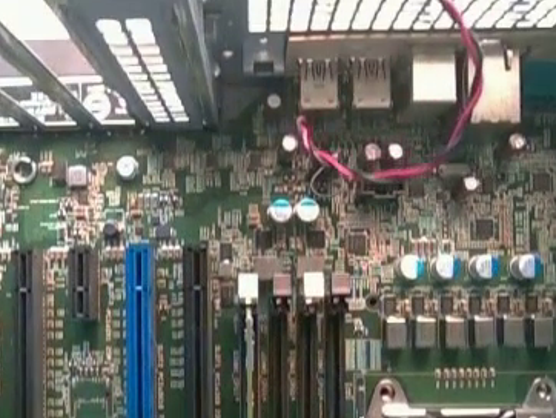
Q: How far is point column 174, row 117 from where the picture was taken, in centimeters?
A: 21.0cm
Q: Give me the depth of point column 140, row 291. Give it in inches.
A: 8.3in
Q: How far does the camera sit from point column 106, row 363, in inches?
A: 8.5in
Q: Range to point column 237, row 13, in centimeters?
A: 17.7cm
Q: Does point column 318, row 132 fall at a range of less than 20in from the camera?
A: yes
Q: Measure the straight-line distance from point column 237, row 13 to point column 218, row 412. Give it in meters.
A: 0.135m
